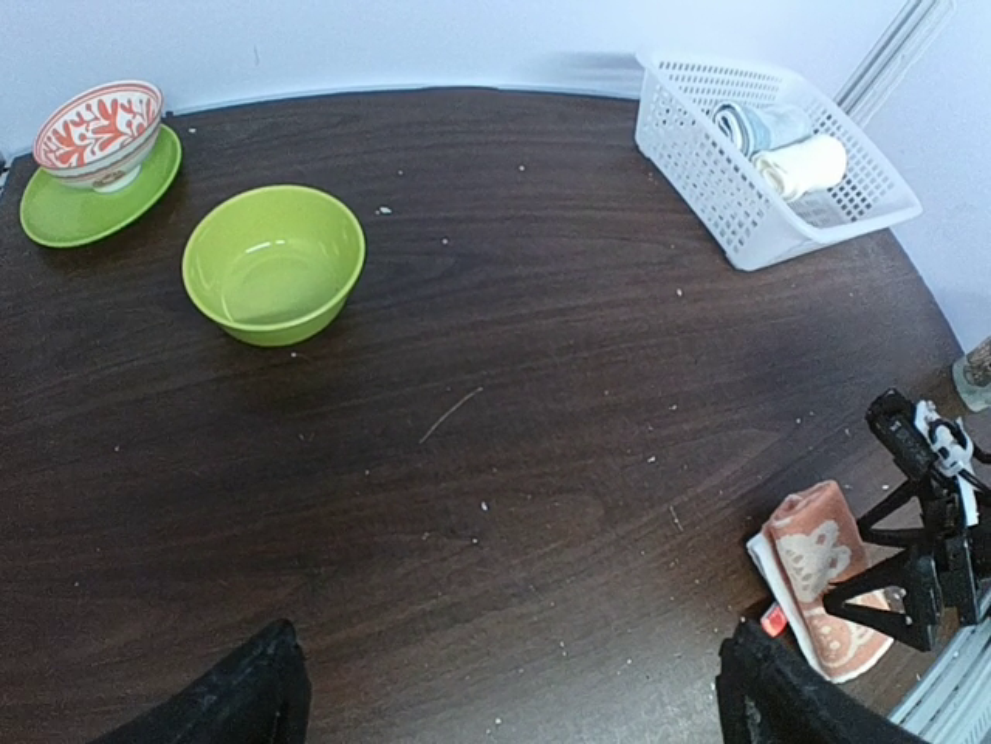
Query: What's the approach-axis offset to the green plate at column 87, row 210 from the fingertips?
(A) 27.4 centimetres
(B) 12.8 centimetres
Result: A
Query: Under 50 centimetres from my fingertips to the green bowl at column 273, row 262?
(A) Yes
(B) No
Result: A
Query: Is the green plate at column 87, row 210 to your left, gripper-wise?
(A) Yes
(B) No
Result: A
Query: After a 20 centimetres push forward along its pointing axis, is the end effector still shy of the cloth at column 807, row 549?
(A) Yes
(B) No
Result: B
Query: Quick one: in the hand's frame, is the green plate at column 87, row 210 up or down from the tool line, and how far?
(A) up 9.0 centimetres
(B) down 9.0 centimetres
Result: A
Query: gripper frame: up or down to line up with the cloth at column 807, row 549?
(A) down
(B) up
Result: A
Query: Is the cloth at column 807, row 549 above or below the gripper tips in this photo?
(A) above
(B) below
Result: A
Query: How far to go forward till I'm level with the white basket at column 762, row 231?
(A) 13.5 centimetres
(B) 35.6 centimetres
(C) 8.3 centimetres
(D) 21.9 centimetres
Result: B
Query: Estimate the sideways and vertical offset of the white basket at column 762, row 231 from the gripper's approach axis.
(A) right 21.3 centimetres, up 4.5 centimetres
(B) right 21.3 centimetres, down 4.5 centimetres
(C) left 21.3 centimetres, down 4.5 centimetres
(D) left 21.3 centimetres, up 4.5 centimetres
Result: A
